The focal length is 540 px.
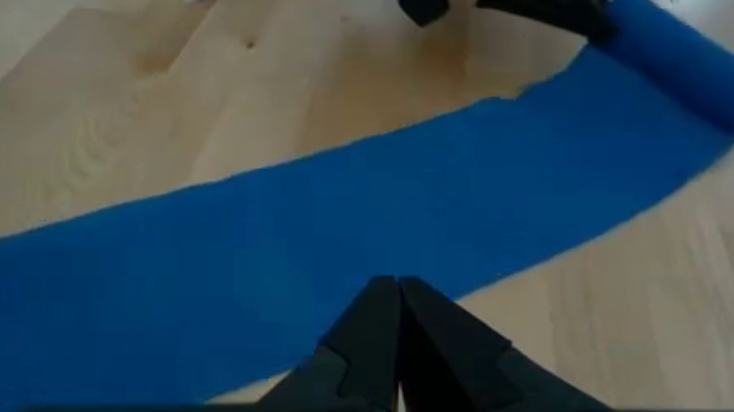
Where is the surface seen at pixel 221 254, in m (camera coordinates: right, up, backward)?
(-0.064, -0.021, -0.232)

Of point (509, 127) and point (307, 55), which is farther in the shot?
point (307, 55)

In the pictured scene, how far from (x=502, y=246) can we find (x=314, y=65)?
15.9 centimetres

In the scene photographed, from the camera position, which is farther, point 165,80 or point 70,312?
point 165,80

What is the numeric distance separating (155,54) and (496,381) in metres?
0.316

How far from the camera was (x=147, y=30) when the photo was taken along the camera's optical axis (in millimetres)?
336

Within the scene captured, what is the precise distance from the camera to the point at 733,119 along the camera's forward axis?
1.009 ft

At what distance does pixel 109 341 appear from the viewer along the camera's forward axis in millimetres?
201

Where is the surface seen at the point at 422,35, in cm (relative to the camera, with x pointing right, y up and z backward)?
(3.6, 11.3, -35.8)

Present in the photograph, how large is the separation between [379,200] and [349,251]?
0.109 feet

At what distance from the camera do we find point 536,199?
0.270 meters

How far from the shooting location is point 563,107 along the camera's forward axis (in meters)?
0.319

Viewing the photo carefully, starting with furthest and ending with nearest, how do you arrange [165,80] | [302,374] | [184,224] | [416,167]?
[165,80] > [416,167] > [184,224] > [302,374]

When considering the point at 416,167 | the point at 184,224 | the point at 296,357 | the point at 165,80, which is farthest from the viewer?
the point at 165,80

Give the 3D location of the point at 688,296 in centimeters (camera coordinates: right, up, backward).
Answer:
(14.0, -3.9, -24.1)

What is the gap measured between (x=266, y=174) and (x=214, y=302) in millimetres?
74

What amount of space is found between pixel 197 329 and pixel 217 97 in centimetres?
14.4

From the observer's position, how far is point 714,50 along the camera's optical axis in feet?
1.014

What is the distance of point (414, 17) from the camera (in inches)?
11.15

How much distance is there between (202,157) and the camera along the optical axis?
10.59 inches

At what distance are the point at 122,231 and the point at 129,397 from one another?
0.078m

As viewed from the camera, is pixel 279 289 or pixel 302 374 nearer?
pixel 302 374

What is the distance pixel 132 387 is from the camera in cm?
19.1
